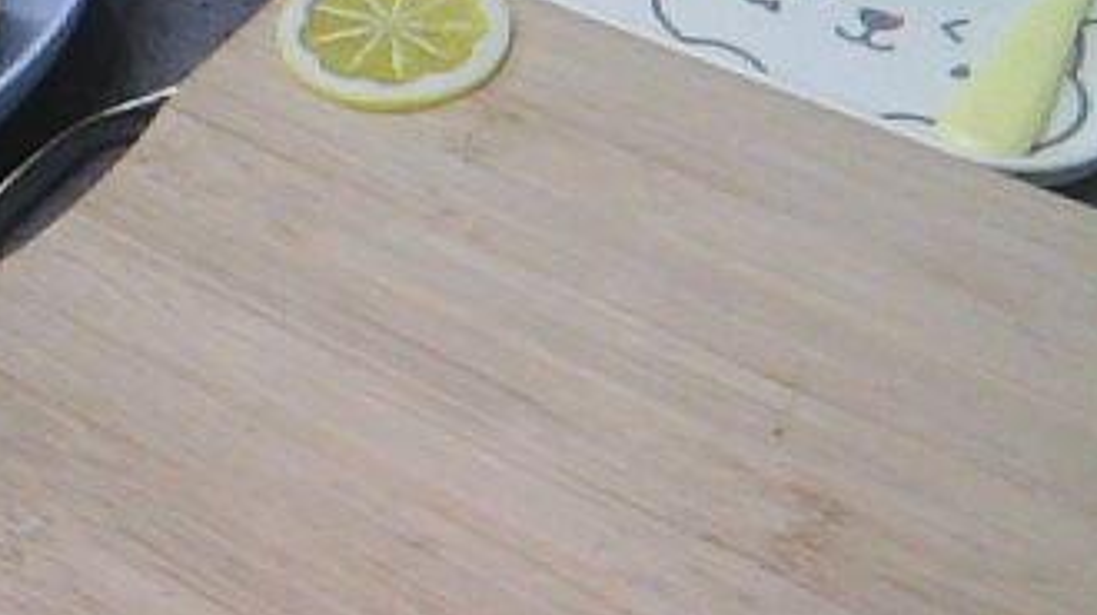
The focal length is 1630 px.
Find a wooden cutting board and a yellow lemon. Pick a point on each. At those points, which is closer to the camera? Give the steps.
Wooden cutting board: pixel (387, 473), depth ≈ 33.2 cm
Yellow lemon: pixel (393, 31), depth ≈ 40.9 cm
Comparison: 33.2 < 40.9
Answer: wooden cutting board
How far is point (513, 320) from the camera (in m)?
0.357
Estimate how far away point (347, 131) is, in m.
0.395
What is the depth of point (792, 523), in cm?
32.2
